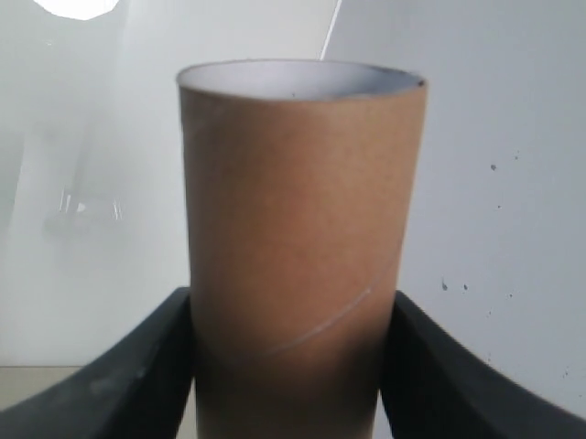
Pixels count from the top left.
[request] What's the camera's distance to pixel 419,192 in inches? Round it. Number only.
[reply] 21
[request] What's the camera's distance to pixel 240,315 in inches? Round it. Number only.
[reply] 3
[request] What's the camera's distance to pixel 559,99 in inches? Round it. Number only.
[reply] 16
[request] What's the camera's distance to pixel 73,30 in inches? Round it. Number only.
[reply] 27
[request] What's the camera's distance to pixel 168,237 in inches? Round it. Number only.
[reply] 32
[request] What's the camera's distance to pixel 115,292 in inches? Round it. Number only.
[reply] 31
